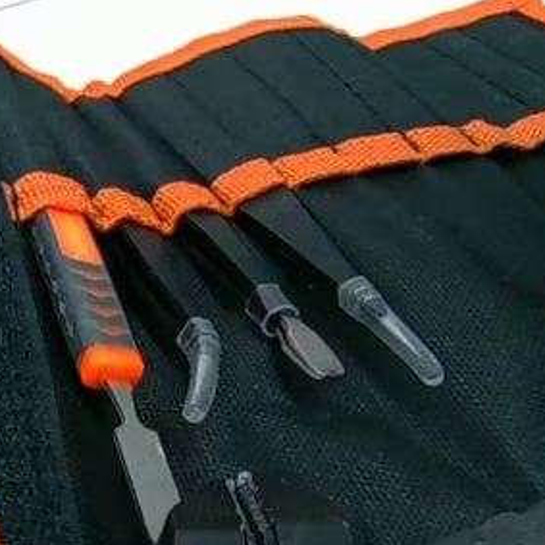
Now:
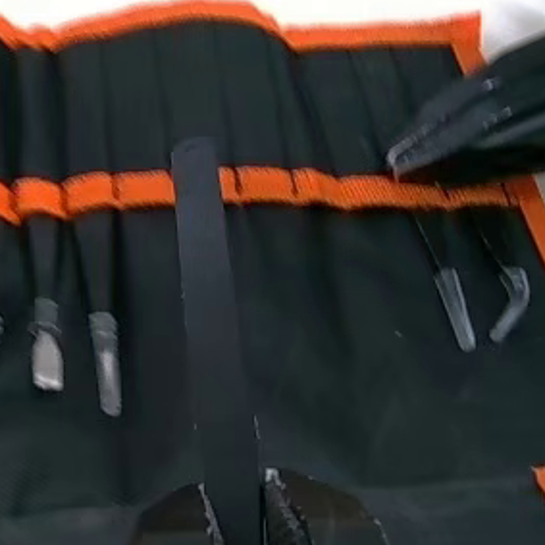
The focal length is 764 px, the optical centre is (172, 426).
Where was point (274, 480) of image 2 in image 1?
on the gripper
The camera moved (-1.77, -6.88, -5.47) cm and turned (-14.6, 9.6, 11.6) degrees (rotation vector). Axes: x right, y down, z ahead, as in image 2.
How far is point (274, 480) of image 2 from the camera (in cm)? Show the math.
Same point in image 1: it moves with the camera, so can't triangulate
Estimated depth ≈ 9.4 cm
